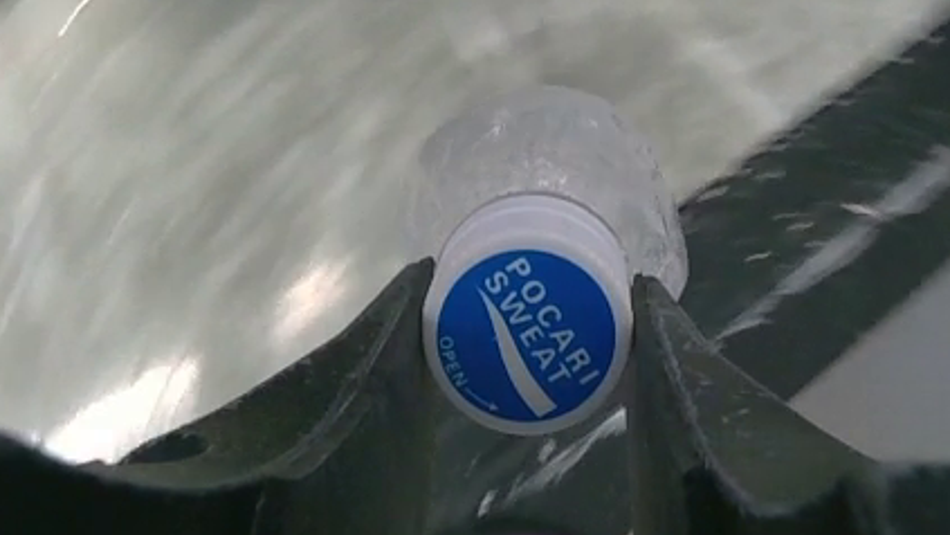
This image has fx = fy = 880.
the white cap breadth (cm)	3.0
the Pocari Sweat bottle depth value (cm)	12.8
